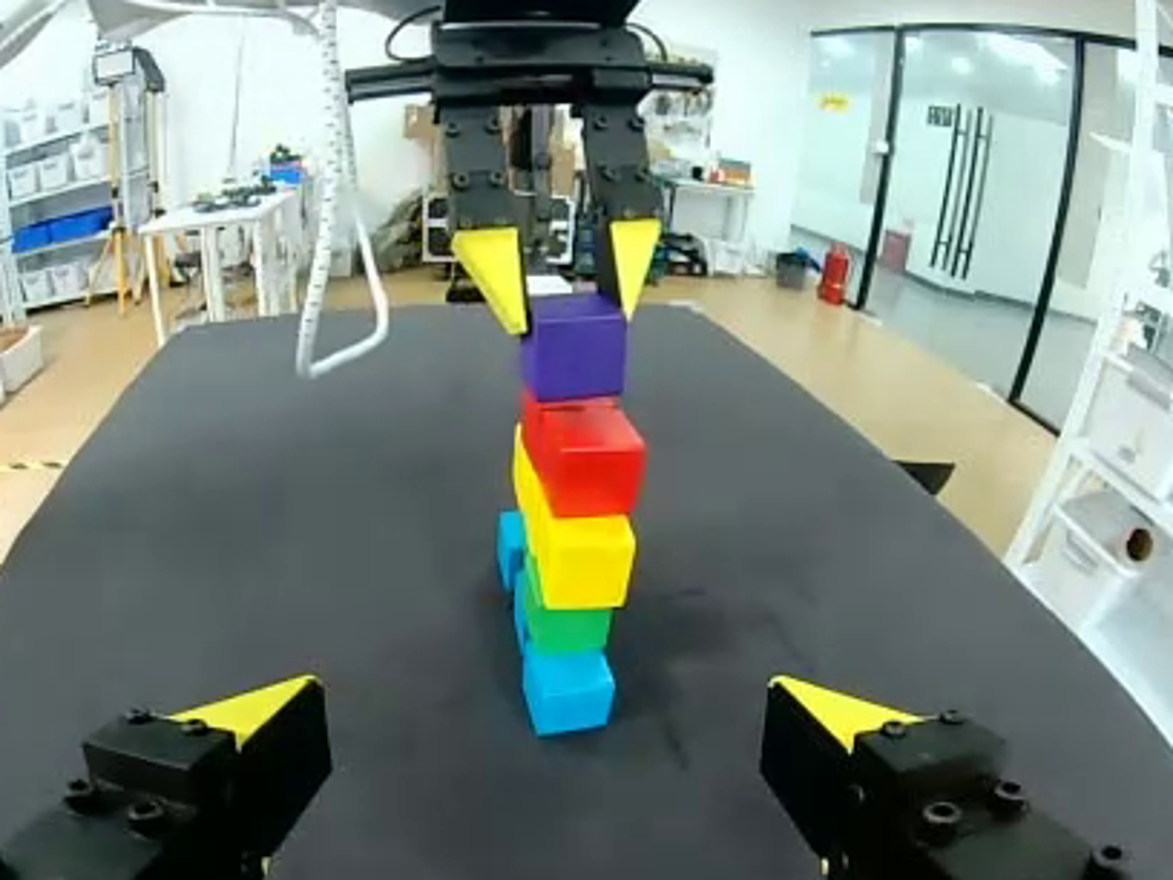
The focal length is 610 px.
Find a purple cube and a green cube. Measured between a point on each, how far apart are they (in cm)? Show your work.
Purple cube: at (579, 329), depth ≈ 19.2 cm
Green cube: at (559, 631), depth ≈ 22.8 cm
Difference in the image plane ≈ 10.7 cm
Depth difference = 22.8 − 19.2 = 3.6 cm
Total distance = √(difference in the image plane² + depth difference²) = √(10.7² + 3.6²) = 11.3 cm
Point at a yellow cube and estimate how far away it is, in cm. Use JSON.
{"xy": [585, 553], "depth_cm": 20.8}
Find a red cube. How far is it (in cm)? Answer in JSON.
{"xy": [585, 450], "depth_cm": 20.6}
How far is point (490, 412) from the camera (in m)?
0.484
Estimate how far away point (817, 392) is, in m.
2.715
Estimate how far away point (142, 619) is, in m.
0.256
